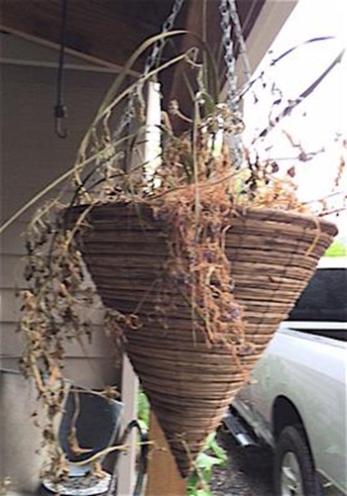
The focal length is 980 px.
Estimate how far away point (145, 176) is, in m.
1.401
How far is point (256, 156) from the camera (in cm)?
138.7
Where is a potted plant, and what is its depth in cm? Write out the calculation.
Pixel: (168, 257)
Opposite edges: (60, 475), (203, 44)
Apparent size = sqrt((203 - 60)^2 + (475 - 44)^2) = 454 px
Physical size: about 61.8 cm
Depth = focal length * physical size / apparent size = 980 * 61.8 / 454 = 133.4 cm
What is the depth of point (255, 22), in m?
1.803
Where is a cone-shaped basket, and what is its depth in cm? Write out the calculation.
Pixel: (171, 335)
Opposite edges: (151, 404), (250, 210)
Apparent size = sqrt((250 - 151)^2 + (404 - 210)^2) = 218 px
Physical size: about 29.3 cm
Depth = focal length * physical size / apparent size = 980 * 29.3 / 218 = 131.7 cm
